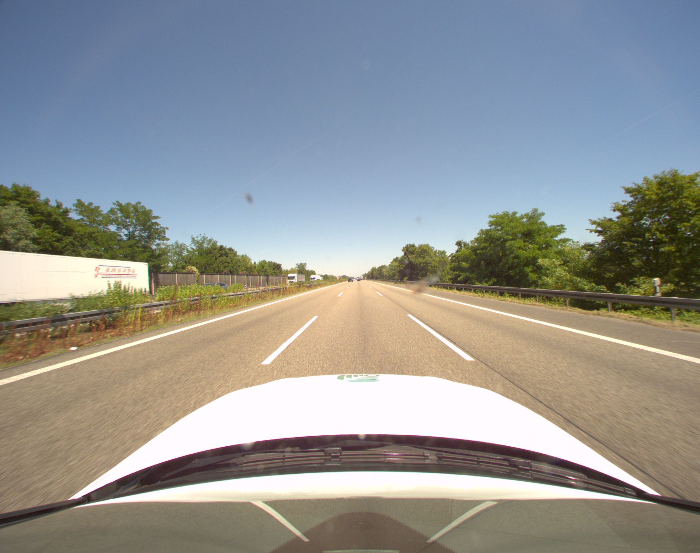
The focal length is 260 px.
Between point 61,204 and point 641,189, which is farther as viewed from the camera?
point 61,204

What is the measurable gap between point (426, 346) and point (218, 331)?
20.1 feet

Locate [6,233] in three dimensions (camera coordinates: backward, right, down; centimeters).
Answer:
(-2335, -3105, -368)

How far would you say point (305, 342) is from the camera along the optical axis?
20.7 ft

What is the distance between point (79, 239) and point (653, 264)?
48.6m

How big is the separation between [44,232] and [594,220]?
44.2 metres

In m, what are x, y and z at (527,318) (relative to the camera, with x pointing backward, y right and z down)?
(-9.24, 6.10, 1.50)

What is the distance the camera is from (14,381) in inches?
164

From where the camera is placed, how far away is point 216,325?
8.98m

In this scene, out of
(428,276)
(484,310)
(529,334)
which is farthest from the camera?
(428,276)

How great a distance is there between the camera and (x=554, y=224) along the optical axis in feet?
91.6

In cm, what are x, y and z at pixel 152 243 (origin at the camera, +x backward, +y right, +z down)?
(-3628, -2805, -425)

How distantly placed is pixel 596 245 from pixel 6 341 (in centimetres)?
2395

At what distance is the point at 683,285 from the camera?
12.5 m

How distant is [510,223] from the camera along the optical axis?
2549 cm

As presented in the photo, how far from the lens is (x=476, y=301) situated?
15581 millimetres

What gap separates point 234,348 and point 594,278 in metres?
18.9

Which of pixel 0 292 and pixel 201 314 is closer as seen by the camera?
pixel 201 314

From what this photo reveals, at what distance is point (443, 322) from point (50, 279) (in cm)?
2426

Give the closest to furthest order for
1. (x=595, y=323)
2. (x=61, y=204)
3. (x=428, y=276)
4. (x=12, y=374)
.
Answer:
(x=12, y=374), (x=595, y=323), (x=61, y=204), (x=428, y=276)

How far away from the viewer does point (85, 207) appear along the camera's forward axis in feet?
107

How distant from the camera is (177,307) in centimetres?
1036

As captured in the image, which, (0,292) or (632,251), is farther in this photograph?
(0,292)
